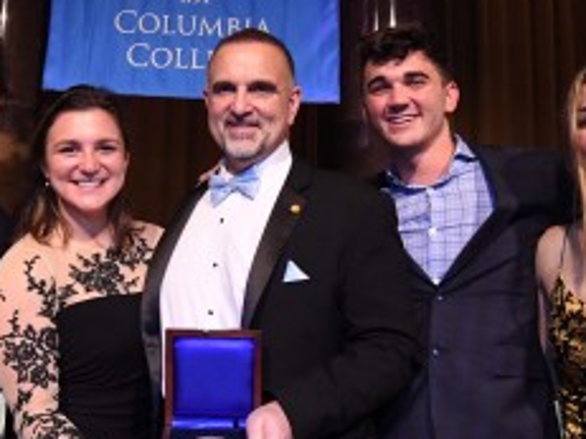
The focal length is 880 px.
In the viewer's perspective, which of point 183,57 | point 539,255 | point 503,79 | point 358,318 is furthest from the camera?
point 503,79

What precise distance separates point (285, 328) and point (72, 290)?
369 mm

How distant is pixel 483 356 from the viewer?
68.3 inches

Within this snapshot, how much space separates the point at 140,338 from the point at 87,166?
317 mm

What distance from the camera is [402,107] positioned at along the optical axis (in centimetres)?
186

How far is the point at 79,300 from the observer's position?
57.3 inches

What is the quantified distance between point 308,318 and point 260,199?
23cm

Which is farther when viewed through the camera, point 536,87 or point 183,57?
point 536,87

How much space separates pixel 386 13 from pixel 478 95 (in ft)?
4.29

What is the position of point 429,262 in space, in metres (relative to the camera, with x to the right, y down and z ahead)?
(0.28, 0.09, 1.84)

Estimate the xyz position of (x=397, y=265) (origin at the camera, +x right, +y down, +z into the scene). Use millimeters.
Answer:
(171, 75, 1481)

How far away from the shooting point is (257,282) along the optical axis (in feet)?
4.61

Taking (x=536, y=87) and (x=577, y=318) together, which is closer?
(x=577, y=318)

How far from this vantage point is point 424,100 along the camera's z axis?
1849 millimetres

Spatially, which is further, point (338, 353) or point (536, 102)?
point (536, 102)

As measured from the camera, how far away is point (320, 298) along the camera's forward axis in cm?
143

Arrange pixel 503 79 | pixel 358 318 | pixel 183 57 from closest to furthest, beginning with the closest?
1. pixel 358 318
2. pixel 183 57
3. pixel 503 79

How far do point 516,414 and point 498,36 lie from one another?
200 inches

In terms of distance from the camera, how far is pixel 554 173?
1.91 m

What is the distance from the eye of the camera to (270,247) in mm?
1428

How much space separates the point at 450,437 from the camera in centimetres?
170

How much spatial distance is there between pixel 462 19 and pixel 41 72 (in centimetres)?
306

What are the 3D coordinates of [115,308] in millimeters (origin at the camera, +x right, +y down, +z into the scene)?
(-303, 150, 1474)
